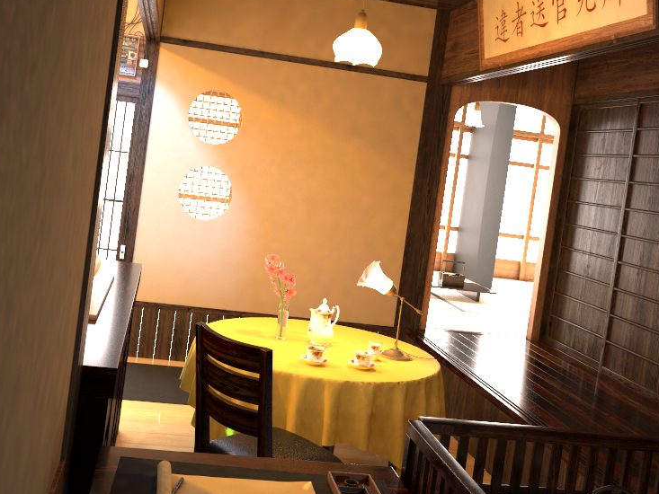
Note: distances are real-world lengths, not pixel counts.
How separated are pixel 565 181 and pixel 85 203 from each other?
5410mm

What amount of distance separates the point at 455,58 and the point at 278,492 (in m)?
4.61

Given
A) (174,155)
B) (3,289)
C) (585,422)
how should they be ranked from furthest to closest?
(174,155), (585,422), (3,289)

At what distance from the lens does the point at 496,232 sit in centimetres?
983

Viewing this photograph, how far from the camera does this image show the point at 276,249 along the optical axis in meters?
6.33

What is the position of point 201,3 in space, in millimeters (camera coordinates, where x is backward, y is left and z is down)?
(-5968, 980, -1874)

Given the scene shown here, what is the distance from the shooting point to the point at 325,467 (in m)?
2.43

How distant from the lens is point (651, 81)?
5.61 m

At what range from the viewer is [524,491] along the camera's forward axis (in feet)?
8.51

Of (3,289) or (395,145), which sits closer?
(3,289)

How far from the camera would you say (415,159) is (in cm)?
646

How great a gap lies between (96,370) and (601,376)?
434cm

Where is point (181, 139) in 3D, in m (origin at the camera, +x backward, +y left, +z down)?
(-6.07, 1.15, -0.83)

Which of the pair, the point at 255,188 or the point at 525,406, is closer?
the point at 525,406

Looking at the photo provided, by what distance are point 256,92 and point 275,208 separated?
0.93 m

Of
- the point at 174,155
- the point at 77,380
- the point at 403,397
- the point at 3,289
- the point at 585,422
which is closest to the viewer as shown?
the point at 3,289

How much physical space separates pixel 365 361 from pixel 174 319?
103 inches

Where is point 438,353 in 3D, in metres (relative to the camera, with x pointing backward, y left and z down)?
(-5.84, -0.78, 0.76)

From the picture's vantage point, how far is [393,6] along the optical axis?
626cm

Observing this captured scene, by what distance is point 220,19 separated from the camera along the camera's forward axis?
237 inches

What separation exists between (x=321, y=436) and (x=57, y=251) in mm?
2400

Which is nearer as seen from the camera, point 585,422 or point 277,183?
point 585,422

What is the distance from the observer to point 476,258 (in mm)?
10370
